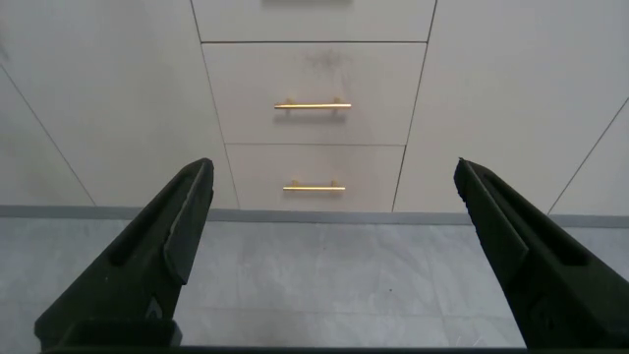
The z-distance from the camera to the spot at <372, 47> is 56.5 cm.
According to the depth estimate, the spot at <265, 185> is 80.3 cm from the camera.
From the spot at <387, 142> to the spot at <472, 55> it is 23.0 cm.
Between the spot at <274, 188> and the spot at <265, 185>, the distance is 2.4 cm.
